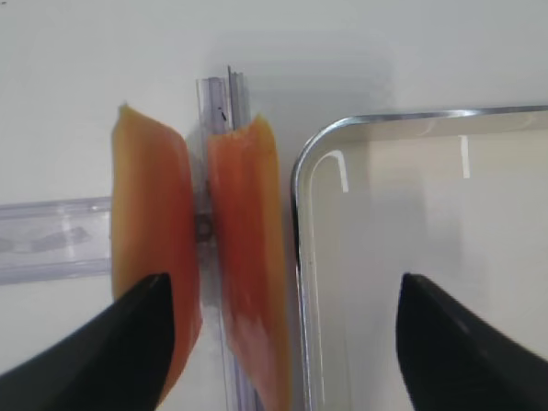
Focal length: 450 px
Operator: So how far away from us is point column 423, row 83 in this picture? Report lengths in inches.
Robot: ~8.4 in
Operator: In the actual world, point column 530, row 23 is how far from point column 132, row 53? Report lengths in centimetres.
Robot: ~18.8 cm
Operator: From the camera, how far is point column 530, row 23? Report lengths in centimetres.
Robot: ~21.3 cm
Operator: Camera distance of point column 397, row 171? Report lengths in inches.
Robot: ~8.6 in
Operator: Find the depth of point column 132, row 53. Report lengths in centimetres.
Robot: ~20.2 cm
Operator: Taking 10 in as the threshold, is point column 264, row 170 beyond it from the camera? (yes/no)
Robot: no
